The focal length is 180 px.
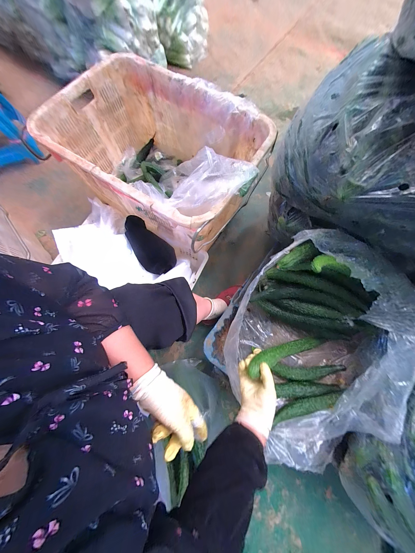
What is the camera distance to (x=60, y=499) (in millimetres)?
129

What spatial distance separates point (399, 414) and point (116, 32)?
150.5cm

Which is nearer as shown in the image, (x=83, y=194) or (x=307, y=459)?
(x=307, y=459)

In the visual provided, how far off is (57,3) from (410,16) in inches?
43.95

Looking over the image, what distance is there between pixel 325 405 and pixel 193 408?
0.41 meters

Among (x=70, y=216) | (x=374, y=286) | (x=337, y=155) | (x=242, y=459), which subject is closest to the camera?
(x=242, y=459)

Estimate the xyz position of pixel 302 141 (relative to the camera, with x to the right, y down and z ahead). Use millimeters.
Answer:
(211, -300, 393)

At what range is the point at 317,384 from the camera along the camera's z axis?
53.5 cm

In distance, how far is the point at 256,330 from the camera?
1.913 feet

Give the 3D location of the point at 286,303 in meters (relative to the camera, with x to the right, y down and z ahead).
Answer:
(0.231, 0.079, 0.518)

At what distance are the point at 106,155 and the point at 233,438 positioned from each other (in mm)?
1030

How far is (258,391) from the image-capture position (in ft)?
1.31

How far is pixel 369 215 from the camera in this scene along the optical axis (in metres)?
0.36

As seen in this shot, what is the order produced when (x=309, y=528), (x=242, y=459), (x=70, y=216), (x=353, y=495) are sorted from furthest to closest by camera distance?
1. (x=70, y=216)
2. (x=309, y=528)
3. (x=353, y=495)
4. (x=242, y=459)

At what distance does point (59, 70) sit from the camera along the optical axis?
0.96 metres

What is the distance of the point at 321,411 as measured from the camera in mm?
477

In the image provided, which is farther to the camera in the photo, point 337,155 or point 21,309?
point 337,155

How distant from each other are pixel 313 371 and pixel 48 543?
61.1cm

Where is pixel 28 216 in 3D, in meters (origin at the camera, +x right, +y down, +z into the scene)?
(-0.853, -0.285, 0.844)

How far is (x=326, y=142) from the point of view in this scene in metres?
0.35

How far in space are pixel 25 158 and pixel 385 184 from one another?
4.467ft

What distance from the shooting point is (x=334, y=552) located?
564 mm

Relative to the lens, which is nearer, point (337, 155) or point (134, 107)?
point (337, 155)
